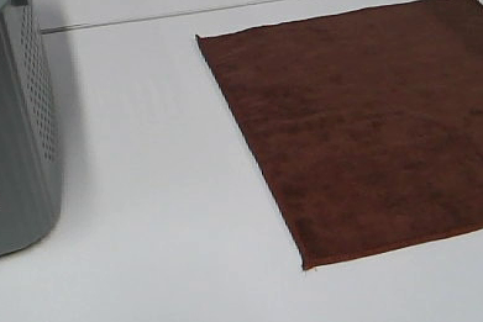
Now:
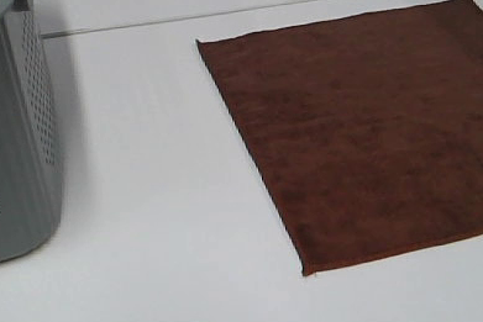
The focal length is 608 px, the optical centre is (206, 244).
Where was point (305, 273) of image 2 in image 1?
[305, 267]
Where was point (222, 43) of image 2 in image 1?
[222, 38]
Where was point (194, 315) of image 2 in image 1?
[194, 310]
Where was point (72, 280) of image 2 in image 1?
[71, 275]
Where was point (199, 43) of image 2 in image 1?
[199, 39]
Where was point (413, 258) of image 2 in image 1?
[413, 253]
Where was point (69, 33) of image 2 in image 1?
[69, 29]
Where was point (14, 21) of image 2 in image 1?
[13, 16]
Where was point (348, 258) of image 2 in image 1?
[349, 253]
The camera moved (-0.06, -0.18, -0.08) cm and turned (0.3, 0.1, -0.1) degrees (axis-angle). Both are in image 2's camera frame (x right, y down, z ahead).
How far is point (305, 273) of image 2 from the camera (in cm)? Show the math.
Match in image 1: (305, 267)
Lens distortion: small
Corrected for the turn = (305, 267) rotated by (-0.3, -0.1, 0.1) degrees = (304, 270)
Disparity in y = 270 − 273 = -3 px, too small to triangulate
Depth ≈ 46.0 cm
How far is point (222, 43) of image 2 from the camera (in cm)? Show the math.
Match in image 1: (222, 38)
Lens distortion: small
Corrected for the turn = (222, 38) rotated by (-0.3, -0.1, 0.1) degrees = (221, 42)
Disparity in x = 221 − 222 = -1 px, too small to triangulate
Depth ≈ 67.6 cm
